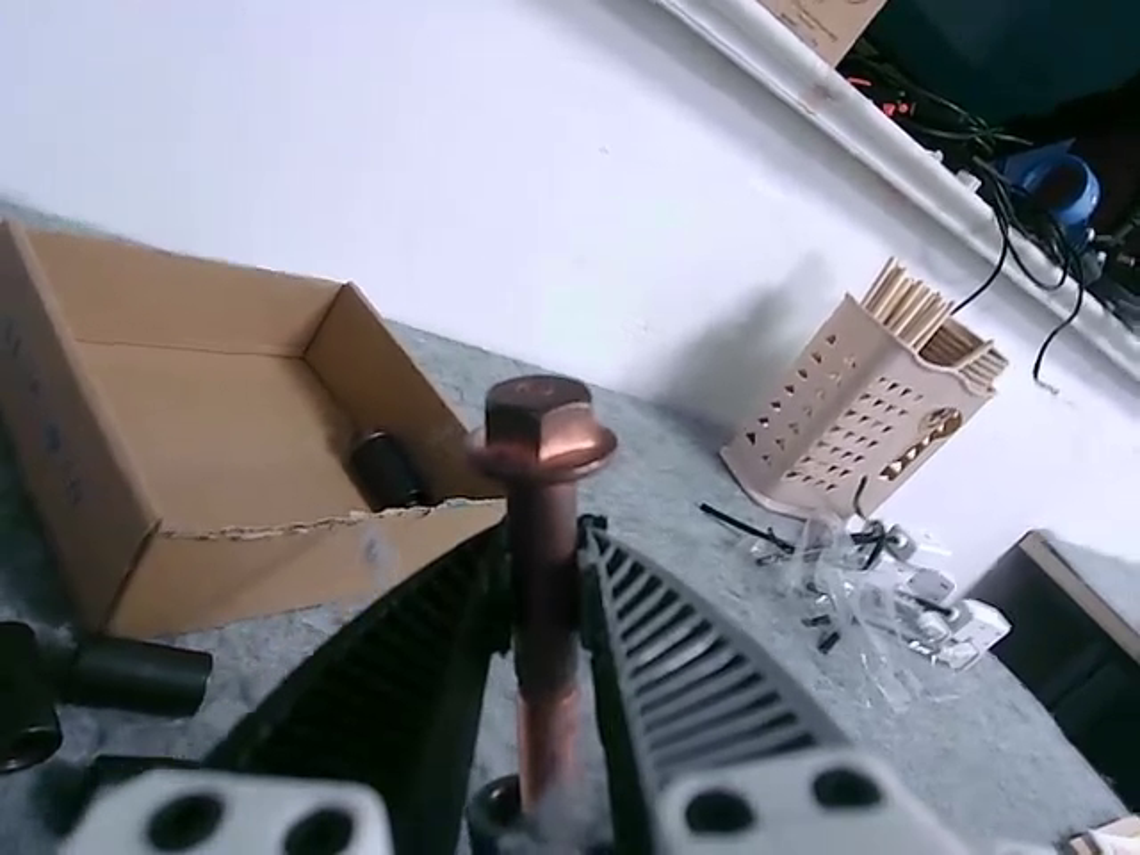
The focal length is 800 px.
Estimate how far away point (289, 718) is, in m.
0.091
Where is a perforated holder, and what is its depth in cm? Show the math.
Location: (861, 408)
Edges: (784, 512), (914, 351)
Size in pixels = √((914 - 784)² + (512 - 351)²) = 207 px
Physical size ≈ 15.4 cm
Distance = focal length × physical size / size in pixels = 800 × 15.4 / 207 = 59.5 cm
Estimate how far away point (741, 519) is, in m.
0.576
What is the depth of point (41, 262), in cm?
29.6
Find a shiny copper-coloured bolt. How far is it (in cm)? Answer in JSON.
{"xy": [544, 440], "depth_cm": 11.9}
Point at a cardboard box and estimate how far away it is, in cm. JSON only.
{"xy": [187, 396], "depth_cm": 33.9}
